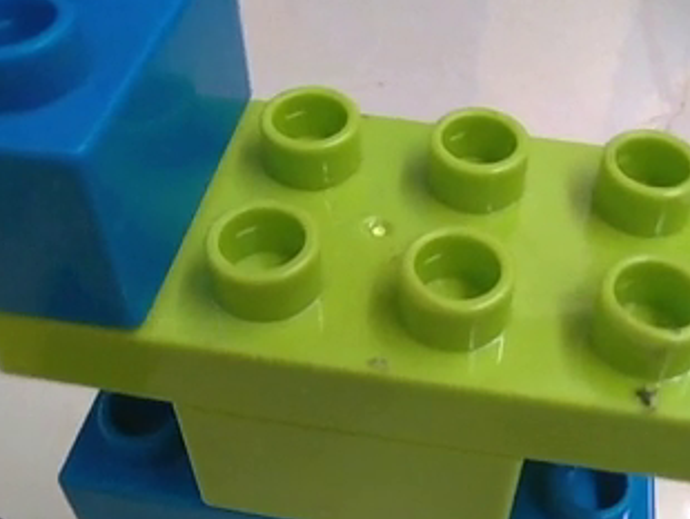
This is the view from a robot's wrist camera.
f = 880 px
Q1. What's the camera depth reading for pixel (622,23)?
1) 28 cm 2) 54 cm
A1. 1

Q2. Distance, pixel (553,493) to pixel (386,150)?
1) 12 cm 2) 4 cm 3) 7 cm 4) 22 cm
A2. 2

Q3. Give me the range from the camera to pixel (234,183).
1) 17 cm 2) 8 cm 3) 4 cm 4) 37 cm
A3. 2

